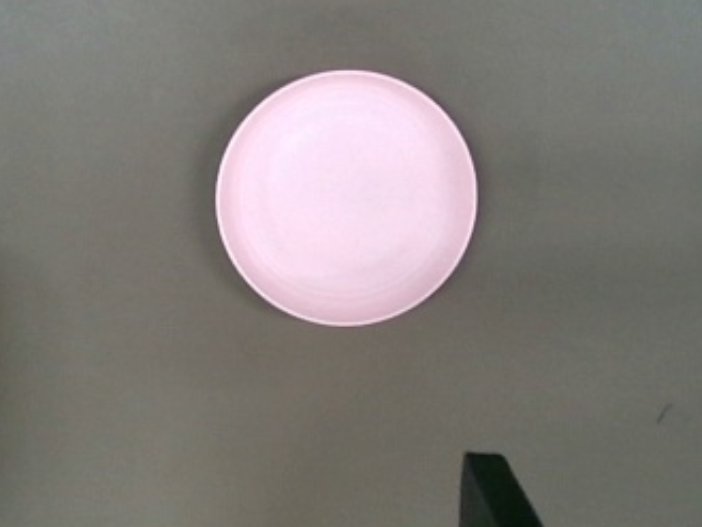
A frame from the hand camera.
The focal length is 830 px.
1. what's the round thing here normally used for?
it's a plate, so it's normally used for serving or holding food.
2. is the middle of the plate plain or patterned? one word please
plain
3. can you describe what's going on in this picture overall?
a round, light pink plate sits on a plain grayish surface, seen from above. there's nothing on the plate, and a dark piece that's probably part of the gripper pokes in at the bottom edge.
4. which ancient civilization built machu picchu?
the inca
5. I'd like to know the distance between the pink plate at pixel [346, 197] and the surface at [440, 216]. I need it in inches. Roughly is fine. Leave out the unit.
3
